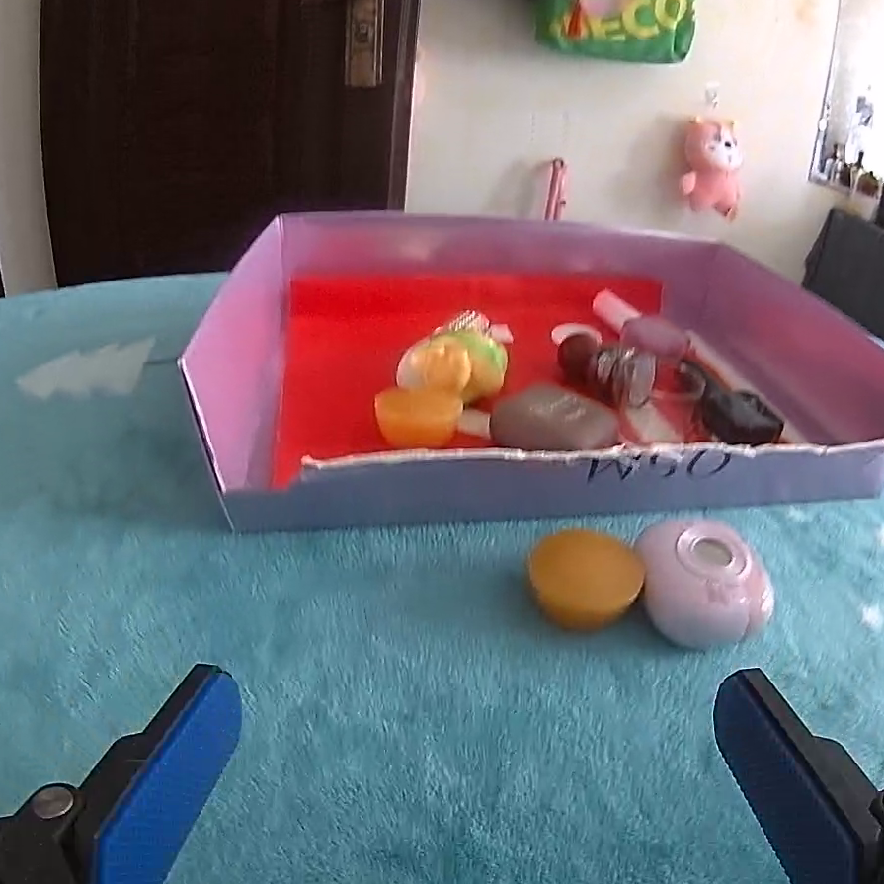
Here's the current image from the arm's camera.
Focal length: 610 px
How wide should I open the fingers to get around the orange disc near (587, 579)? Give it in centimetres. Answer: 3.8 centimetres
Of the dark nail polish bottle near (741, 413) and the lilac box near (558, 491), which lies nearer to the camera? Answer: the lilac box
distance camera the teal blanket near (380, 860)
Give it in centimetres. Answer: 12.6 centimetres
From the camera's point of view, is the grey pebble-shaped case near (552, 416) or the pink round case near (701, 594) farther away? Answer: the grey pebble-shaped case
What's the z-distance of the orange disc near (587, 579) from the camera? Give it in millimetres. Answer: 186 millimetres
